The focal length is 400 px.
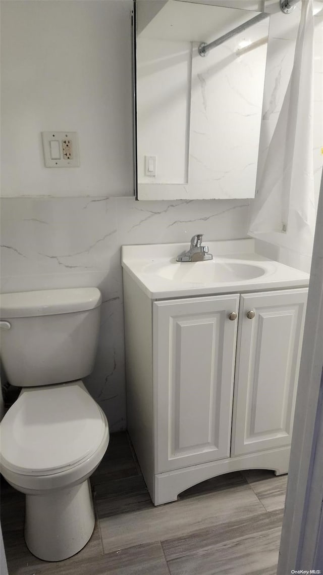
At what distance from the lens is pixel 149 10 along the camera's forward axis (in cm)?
147

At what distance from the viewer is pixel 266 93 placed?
66.3 inches

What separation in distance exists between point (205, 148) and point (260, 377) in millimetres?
958

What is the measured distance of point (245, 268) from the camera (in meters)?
1.72

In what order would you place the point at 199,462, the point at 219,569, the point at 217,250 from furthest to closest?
the point at 217,250
the point at 199,462
the point at 219,569

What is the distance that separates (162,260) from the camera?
1.75 metres

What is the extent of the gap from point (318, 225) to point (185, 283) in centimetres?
79

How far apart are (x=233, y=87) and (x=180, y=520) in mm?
1710

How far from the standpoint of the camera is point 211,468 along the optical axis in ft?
5.25

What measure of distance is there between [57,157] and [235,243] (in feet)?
2.83

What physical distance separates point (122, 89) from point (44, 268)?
0.78m

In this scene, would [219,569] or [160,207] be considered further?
[160,207]

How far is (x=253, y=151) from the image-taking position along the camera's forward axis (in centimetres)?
175

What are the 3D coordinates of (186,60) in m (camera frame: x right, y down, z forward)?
(0.10, -0.88, 1.57)

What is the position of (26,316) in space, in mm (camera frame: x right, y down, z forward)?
(-502, 108, 1500)

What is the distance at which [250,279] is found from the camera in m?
1.62

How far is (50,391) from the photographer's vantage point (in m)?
1.57

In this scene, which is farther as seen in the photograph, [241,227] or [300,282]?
[241,227]

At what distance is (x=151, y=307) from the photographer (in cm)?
134

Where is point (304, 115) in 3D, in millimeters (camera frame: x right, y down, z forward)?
(514, -618, 1449)

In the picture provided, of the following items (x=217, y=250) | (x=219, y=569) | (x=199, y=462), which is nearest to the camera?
(x=219, y=569)

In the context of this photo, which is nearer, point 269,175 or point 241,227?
point 269,175

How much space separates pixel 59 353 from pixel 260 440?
884 mm
